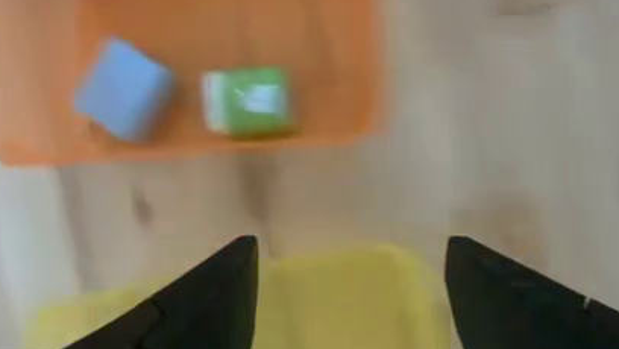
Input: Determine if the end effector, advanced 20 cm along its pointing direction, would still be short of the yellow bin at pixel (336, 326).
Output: nope
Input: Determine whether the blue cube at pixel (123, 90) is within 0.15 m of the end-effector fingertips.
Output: nope
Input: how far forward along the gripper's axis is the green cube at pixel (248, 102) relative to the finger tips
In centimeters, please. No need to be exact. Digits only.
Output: 14
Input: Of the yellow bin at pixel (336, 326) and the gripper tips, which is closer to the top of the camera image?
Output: the gripper tips
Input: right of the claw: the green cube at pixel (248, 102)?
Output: nope
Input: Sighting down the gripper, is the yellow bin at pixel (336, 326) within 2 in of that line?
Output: nope
